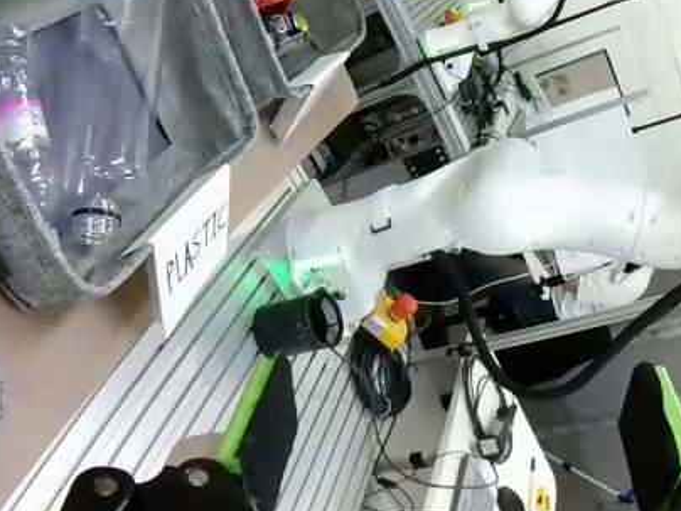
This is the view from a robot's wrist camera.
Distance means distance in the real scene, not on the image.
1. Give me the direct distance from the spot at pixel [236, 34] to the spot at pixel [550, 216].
1.5 feet
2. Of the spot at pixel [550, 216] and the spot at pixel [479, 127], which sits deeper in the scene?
the spot at pixel [479, 127]
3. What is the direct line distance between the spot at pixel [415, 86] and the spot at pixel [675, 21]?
5.8 feet
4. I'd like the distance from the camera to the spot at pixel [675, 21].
8.7 feet
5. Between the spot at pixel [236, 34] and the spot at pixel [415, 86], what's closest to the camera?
the spot at pixel [236, 34]
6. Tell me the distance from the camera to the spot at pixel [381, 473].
3.4 feet
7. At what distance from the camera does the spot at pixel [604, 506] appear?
8.0 feet
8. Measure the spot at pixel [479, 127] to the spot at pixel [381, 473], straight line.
4.6 feet
